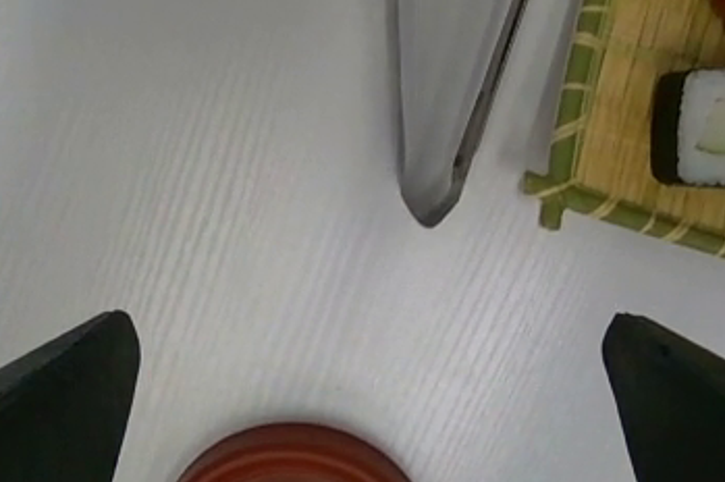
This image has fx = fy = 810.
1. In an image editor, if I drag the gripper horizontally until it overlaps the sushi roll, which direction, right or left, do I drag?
Right.
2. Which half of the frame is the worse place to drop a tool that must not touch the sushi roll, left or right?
Right.
